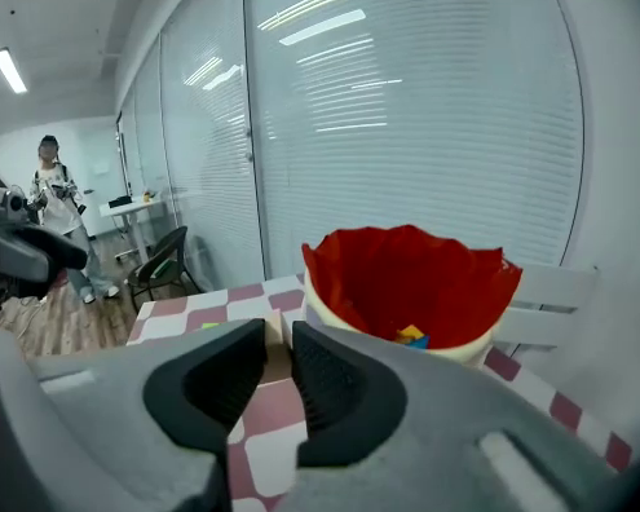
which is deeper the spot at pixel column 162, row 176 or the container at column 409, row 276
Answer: The spot at pixel column 162, row 176.
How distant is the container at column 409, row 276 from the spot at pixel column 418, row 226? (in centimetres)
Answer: 37.4 cm.
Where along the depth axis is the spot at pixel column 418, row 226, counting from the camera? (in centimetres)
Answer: 55.8 cm.
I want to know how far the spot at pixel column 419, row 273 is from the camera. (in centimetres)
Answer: 23.5 cm.
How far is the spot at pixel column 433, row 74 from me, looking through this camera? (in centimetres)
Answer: 35.3 cm.
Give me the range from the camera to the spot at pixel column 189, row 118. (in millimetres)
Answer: 853 mm.
